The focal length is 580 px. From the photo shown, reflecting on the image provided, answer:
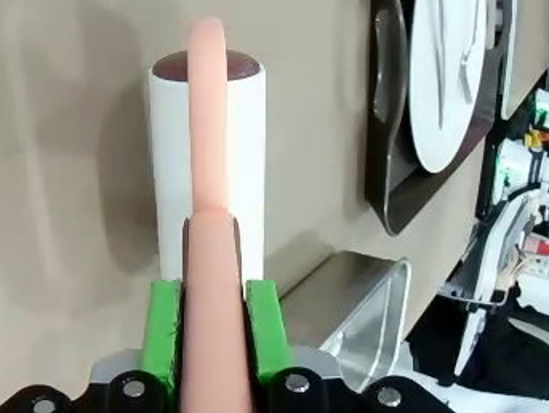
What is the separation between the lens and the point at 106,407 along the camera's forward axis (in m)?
0.101

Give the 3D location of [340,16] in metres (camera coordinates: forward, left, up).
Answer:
(0.368, -0.045, 0.124)

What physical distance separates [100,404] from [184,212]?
9.3cm

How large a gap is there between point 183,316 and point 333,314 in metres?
0.232

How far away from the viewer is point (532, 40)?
1869 millimetres

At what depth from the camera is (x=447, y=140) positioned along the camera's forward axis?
586 millimetres

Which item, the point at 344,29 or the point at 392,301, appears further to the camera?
the point at 392,301

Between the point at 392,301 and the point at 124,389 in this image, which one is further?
the point at 392,301

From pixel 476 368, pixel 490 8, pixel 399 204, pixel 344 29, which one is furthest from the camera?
pixel 476 368

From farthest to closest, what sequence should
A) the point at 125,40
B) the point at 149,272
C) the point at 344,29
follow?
the point at 344,29 > the point at 149,272 > the point at 125,40

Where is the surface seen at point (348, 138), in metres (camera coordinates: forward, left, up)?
(0.418, -0.054, 0.049)

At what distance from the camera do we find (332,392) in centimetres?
11.1

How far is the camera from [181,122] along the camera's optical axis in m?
0.178

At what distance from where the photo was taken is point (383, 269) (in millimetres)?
407

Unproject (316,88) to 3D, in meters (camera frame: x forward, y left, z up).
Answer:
(0.362, -0.027, 0.074)

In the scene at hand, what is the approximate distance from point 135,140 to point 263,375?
0.148 metres

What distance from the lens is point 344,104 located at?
40.2 cm

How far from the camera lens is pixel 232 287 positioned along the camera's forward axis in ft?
0.464

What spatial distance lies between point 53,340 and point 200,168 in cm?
11.3

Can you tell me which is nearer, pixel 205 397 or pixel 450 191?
pixel 205 397

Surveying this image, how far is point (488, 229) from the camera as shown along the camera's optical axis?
186.4cm

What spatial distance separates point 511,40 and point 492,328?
1189mm

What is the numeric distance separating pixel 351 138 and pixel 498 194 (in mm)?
1523
